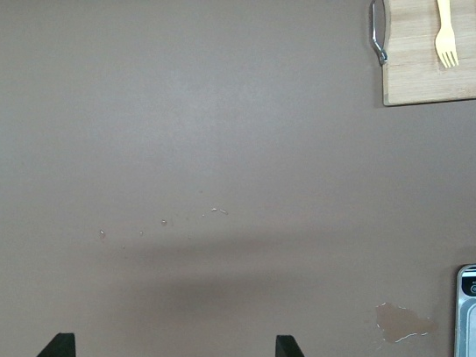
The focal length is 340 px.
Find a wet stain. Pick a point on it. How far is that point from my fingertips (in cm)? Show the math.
Where the fingertips would meet: pixel (176, 342), depth: about 16.4 cm
Wet stain: pixel (399, 324), depth: about 55.9 cm
Ahead = object depth - fingertip depth = 55.9 - 16.4 = 39.5 cm
Right of the fingertips: about 34.4 cm
Down from the fingertips: about 12.0 cm
Total distance = sqrt(ahead^2 + right^2 + down^2) = sqrt(39.5^2 + 34.4^2 + 12.0^2) = 53.7 cm
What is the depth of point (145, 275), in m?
0.565
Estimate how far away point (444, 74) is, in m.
0.491
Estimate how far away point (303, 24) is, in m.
0.493
